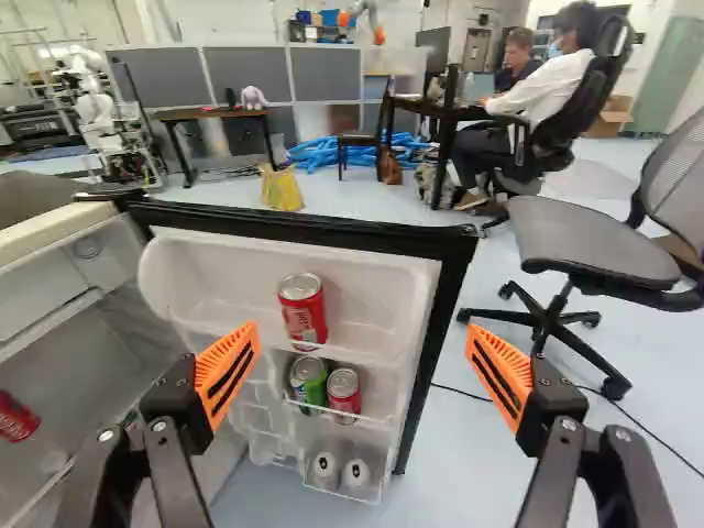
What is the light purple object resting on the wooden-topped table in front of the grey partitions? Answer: It appears to be a plush toy.
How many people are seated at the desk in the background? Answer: Two people
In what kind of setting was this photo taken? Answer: An indoor laboratory or workshop
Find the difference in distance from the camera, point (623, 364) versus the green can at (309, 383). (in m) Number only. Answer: 0.63
